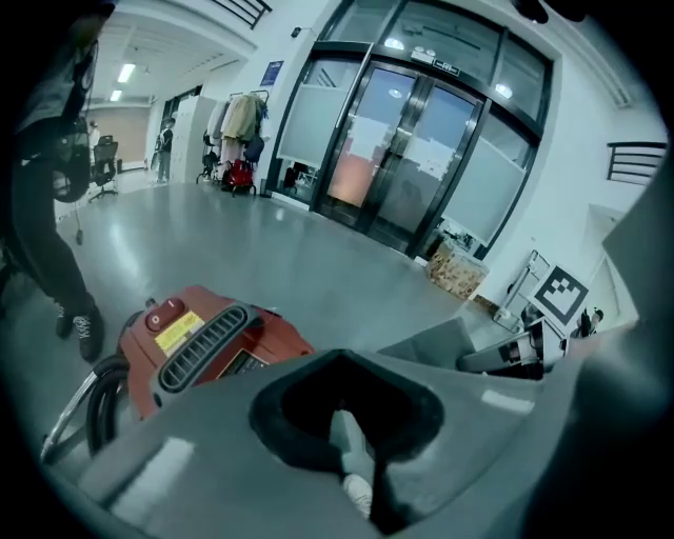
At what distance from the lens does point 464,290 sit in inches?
63.45

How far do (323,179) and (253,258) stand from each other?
1656 mm

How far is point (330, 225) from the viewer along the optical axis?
201.8 centimetres

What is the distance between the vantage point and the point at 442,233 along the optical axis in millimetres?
1928

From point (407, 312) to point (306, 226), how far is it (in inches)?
52.12

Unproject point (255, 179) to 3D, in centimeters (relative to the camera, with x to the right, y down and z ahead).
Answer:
(-125.2, -134.3, 199.4)

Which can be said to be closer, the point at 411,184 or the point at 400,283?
the point at 400,283

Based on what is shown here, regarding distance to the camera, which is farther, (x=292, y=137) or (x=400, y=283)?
(x=292, y=137)

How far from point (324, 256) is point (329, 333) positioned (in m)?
0.717

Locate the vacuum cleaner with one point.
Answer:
[195, 341]

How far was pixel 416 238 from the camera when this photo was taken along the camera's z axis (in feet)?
6.589

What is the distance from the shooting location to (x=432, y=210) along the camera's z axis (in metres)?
1.797

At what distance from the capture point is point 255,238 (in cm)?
114.9

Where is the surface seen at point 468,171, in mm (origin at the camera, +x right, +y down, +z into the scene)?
(1596, -1245, 1472)

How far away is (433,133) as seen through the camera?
1395mm

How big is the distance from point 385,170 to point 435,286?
155.2cm

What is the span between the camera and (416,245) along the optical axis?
2023 mm

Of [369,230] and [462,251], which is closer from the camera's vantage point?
[462,251]
